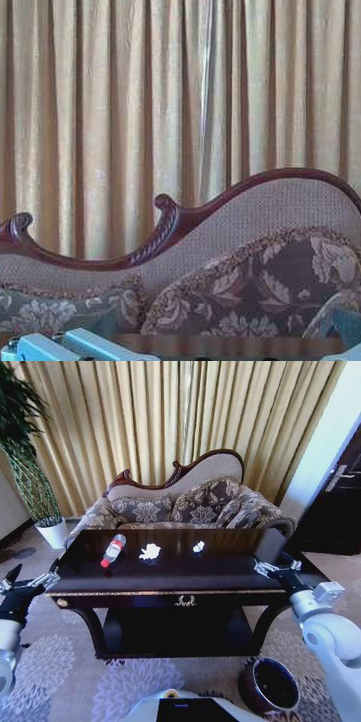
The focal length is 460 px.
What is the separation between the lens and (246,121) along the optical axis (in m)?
2.336

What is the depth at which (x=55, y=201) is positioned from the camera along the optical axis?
238.0 centimetres

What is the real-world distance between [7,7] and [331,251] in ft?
6.503

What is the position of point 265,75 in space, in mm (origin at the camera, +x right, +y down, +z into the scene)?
(430, -527, 2335)

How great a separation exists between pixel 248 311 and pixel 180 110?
3.859ft

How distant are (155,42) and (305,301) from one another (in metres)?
1.504

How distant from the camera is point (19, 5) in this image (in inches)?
94.30

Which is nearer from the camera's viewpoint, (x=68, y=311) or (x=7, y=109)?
(x=68, y=311)

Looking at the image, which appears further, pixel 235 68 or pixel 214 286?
pixel 235 68

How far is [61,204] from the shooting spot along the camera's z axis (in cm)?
236.6

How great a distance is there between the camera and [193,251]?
1729 mm

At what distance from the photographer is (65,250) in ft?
7.649

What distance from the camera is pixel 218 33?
232.5cm

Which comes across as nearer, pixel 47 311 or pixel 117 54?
pixel 47 311

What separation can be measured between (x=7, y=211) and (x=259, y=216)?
1.366 m

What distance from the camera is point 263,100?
233.3cm

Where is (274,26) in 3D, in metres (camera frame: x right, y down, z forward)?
(0.478, -0.775, 2.343)

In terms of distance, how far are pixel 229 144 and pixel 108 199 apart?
0.667 m

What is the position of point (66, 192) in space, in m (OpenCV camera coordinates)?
(-0.577, 0.066, 2.357)

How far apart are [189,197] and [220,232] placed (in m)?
0.604

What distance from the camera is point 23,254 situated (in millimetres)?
1799
